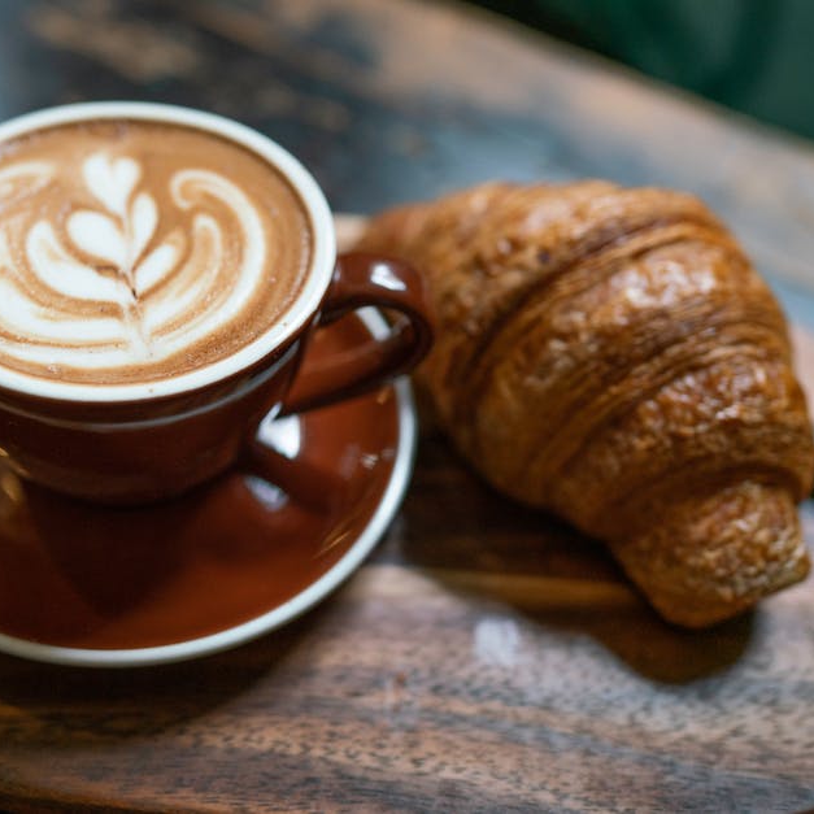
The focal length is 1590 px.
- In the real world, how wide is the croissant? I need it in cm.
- 8.0 cm
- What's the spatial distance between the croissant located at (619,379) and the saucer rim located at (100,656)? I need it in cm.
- 13.6 cm
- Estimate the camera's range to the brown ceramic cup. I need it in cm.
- 33.1 cm
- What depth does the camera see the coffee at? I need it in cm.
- 36.0 cm
